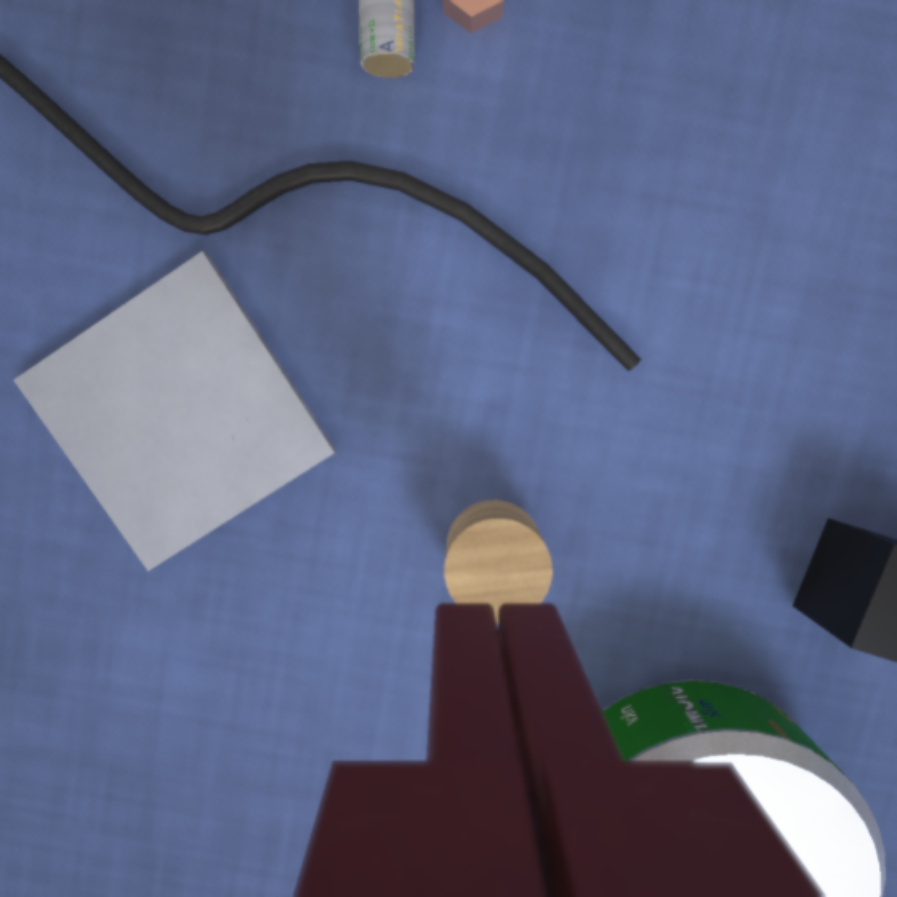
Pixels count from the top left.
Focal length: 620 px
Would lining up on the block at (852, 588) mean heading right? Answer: yes
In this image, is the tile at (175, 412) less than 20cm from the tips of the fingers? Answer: yes
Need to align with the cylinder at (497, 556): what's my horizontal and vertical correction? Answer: right by 0.3cm / up by 1.0cm
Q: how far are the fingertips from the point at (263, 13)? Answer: about 17.7cm
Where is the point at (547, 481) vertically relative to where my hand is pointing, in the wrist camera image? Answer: up by 2.6cm
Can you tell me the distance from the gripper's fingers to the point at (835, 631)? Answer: about 9.9cm
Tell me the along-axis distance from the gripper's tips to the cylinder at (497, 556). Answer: about 3.1cm
